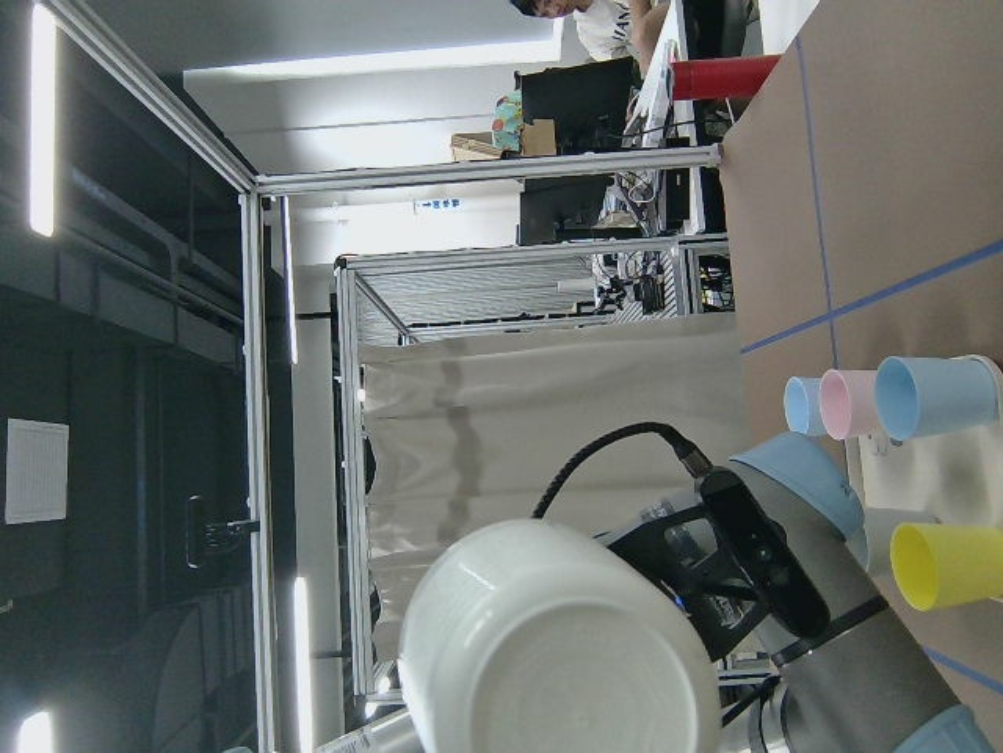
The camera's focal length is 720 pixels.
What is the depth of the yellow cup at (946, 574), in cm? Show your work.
Physical size ≈ 6.7 cm
Endpoints: (946, 526), (946, 606)
Size in pixels = 606 - 526 = 80 px
Distance from the camera = focal length × physical size / size in pixels = 720 × 6.7 / 80 = 60.3 cm
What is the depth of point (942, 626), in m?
0.76
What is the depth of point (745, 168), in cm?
127.0
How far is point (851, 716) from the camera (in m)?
0.34
